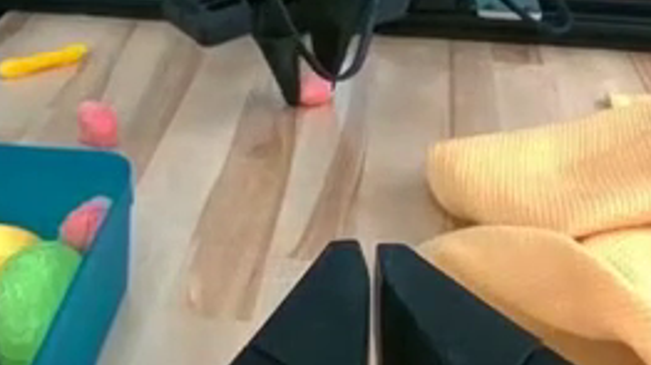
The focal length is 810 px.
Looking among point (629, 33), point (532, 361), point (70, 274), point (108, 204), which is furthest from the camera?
point (629, 33)

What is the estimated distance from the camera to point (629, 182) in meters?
0.414

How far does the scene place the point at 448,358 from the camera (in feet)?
0.243

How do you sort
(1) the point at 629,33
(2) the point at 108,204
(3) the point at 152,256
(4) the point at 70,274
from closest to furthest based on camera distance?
(4) the point at 70,274 → (2) the point at 108,204 → (3) the point at 152,256 → (1) the point at 629,33

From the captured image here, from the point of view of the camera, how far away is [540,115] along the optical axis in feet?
1.824

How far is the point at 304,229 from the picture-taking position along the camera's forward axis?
0.448m

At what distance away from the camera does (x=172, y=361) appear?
0.369 m

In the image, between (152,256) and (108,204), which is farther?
(152,256)

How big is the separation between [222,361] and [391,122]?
22.9 cm

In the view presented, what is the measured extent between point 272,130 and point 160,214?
110mm

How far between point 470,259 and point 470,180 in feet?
0.216

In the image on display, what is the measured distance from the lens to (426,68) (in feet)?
1.993

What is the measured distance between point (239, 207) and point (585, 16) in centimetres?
35.3

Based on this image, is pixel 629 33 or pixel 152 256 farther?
pixel 629 33

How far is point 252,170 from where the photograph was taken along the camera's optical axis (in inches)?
19.48

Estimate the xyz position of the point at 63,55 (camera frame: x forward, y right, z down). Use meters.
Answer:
(0.599, -0.196, -0.095)

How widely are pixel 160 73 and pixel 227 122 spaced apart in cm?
8.8

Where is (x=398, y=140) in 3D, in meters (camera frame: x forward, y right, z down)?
(0.525, 0.047, -0.028)

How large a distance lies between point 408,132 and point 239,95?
0.406 feet

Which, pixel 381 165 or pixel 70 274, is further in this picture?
pixel 381 165

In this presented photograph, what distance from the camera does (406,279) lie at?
94 mm

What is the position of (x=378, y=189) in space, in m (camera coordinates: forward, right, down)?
(0.481, 0.031, 0.004)

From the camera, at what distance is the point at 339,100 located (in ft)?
1.857
